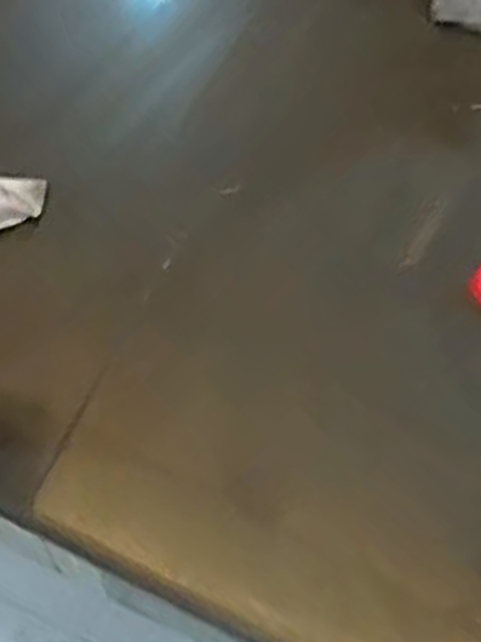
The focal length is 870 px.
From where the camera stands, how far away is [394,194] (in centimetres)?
51.6

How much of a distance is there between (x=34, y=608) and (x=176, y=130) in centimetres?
82.1

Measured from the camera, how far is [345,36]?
0.545m

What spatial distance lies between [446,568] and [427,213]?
0.664ft

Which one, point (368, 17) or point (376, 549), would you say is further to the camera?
point (368, 17)

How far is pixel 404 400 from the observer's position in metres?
0.511

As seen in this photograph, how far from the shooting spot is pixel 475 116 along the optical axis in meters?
0.528

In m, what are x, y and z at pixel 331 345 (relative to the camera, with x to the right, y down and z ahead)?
(0.055, 0.016, 0.525)

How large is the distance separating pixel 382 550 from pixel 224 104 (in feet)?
0.920

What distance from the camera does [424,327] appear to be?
50.8 centimetres

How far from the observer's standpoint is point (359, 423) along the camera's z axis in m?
0.519

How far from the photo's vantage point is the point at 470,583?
470 millimetres

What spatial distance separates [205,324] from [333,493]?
129 millimetres

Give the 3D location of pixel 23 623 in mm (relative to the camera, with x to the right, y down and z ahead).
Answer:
(-292, 408, 1133)

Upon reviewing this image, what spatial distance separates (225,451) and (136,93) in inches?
8.85

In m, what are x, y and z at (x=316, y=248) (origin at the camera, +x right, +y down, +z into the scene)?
(0.045, -0.042, 0.522)

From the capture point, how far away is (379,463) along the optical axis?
0.513 meters

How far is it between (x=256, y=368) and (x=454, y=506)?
14.2 cm

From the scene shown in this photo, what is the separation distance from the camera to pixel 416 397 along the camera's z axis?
0.509m
